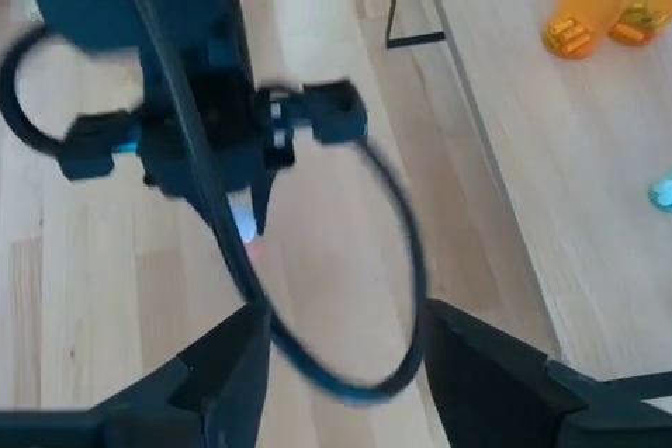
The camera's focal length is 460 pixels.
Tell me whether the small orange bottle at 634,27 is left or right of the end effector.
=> right
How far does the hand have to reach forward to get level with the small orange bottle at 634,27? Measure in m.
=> 0.260
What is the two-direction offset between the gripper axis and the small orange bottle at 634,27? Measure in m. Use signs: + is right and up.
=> (0.229, 0.092)
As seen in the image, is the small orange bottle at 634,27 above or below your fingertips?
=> above
